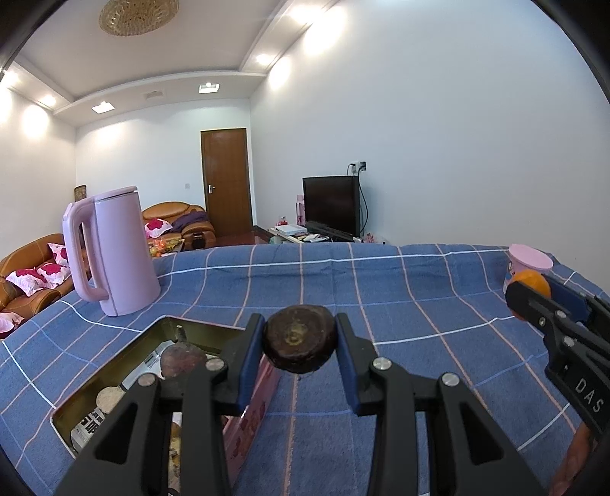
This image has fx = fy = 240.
1. Guess how far the spot at pixel 480,385 is from the lens. Tell me briefly.
It's about 15 centimeters away.
2. Guess how far the spot at pixel 308,285 is from the lens. Tell me briefly.
It's about 37 centimeters away.
3. Guess how far the spot at pixel 182,137 is from the lens. Tell me briefly.
It's about 338 centimeters away.
4. Guess how far the spot at pixel 308,184 is from the lens. Tell me briefly.
It's about 204 centimeters away.
5. Guess how far the spot at pixel 256,229 is from the lens. Tell me briefly.
It's about 445 centimeters away.
6. Guess how far the spot at pixel 230,335 is from the lens. Tell me briefly.
It's about 22 centimeters away.
